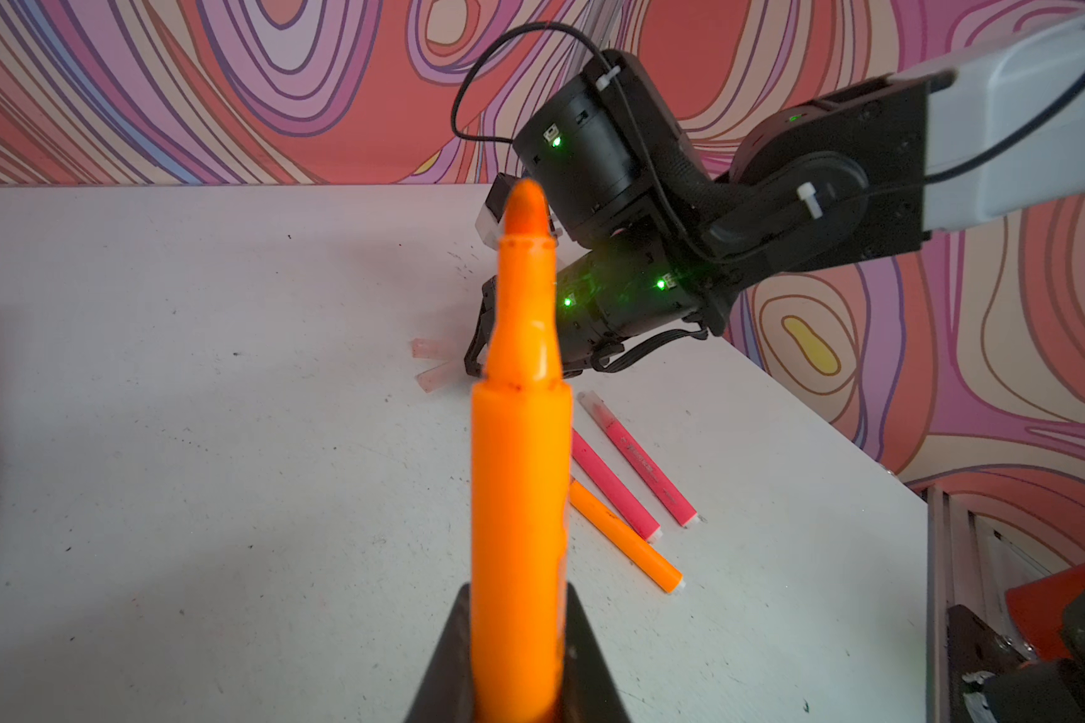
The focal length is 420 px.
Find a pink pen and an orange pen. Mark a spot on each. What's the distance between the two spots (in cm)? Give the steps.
Pink pen: at (660, 483), depth: about 34.8 cm
Orange pen: at (522, 397), depth: about 6.0 cm
Offset across the image: about 14.7 cm
Depth offset = 34.8 - 6.0 = 28.8 cm
Total distance = sqrt(offset across the image^2 + depth offset^2) = sqrt(14.7^2 + 28.8^2) = 32.3 cm
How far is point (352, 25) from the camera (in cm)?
45.9
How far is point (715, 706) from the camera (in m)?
0.252
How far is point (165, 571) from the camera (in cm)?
20.4
